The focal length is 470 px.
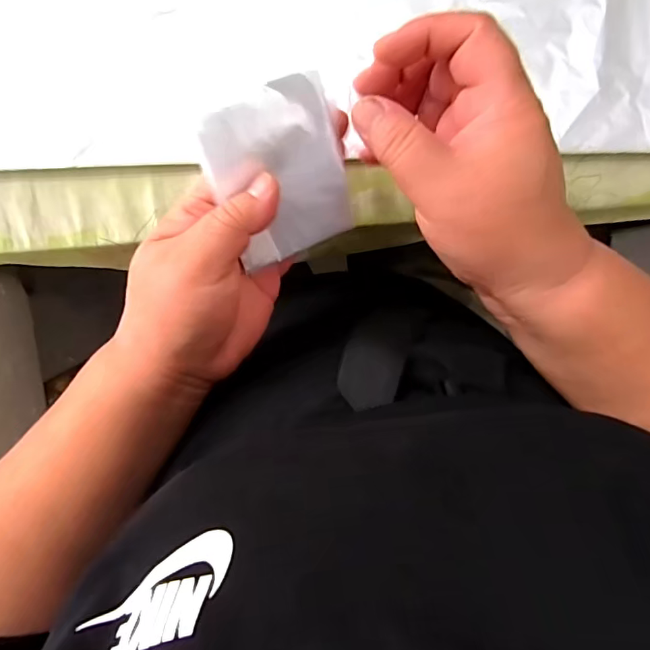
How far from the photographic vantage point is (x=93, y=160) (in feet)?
0.932

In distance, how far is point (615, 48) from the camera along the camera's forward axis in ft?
1.037

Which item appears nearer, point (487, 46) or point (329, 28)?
point (487, 46)

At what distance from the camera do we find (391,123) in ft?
0.682

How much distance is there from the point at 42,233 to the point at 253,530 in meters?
0.241

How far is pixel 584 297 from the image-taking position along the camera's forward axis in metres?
0.227

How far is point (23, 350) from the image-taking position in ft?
1.503

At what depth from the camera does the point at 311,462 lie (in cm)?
18.4

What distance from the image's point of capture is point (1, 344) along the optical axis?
416 millimetres

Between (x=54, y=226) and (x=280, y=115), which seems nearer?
(x=280, y=115)

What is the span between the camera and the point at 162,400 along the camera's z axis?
24.0cm

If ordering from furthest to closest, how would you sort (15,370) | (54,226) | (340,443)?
(15,370) → (54,226) → (340,443)

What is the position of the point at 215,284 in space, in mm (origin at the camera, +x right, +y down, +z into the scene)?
(-53, -20, 218)

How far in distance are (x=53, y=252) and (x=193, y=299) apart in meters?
0.150

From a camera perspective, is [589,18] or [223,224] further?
[589,18]

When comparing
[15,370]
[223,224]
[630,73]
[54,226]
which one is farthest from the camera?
[15,370]

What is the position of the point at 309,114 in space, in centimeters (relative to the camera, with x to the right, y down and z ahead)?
(-0.9, -10.0, 21.8)

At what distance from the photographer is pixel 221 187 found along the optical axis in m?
0.227

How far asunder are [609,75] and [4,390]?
0.542m

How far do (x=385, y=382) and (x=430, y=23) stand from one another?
0.167m

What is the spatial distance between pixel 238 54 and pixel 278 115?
119 millimetres

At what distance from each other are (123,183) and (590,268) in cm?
26.9

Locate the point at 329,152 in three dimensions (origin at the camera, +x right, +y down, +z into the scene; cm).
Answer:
(0.1, -8.6, 23.1)
